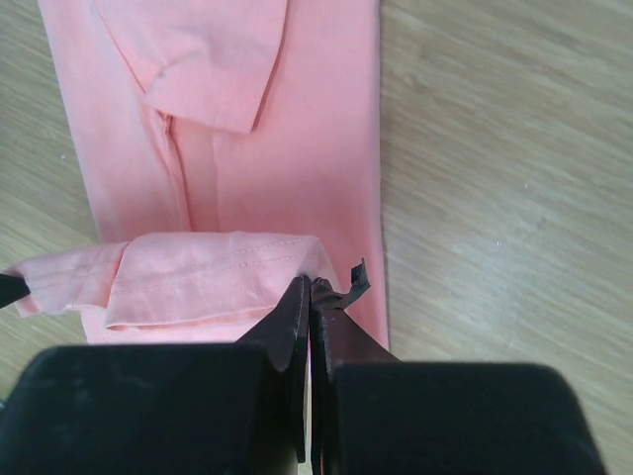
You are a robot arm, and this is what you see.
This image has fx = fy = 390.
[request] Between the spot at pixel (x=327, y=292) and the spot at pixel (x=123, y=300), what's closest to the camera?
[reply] the spot at pixel (x=327, y=292)
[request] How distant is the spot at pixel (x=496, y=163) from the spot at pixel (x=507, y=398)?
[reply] 22.5 cm
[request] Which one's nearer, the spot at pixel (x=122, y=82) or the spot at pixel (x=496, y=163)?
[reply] the spot at pixel (x=496, y=163)
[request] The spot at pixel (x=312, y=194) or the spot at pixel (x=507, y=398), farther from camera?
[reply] the spot at pixel (x=312, y=194)
